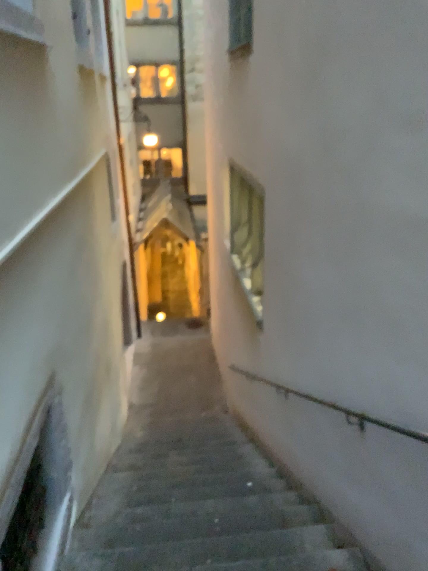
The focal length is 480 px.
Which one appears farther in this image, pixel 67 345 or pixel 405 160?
pixel 67 345

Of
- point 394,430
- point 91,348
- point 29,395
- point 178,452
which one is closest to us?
point 394,430

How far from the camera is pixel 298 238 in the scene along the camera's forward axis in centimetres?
331

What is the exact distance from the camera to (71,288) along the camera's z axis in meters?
3.30

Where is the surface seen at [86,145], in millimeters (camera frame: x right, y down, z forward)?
(-1134, -1207, 4348)

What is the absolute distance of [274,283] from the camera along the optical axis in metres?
3.98

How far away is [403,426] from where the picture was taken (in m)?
1.96

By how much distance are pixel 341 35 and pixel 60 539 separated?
10.3ft

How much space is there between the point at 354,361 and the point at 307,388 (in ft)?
3.12

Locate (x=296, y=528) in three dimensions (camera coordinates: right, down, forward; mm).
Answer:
(521, 1557, 3020)

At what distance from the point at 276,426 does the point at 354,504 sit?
1757 mm

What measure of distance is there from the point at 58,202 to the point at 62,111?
0.80 meters

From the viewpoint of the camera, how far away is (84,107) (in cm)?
438

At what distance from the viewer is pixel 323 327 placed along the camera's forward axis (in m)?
2.94

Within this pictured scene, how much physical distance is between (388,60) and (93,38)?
3.97 m

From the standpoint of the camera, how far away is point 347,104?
7.54ft

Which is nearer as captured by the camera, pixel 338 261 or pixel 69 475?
pixel 338 261

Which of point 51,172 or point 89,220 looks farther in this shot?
point 89,220

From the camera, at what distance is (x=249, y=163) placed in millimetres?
4785

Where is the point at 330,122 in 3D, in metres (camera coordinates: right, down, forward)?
(0.62, -0.83, 2.56)

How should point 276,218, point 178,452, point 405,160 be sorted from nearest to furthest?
point 405,160 < point 276,218 < point 178,452

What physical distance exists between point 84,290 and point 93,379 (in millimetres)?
785

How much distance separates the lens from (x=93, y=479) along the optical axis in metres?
4.14
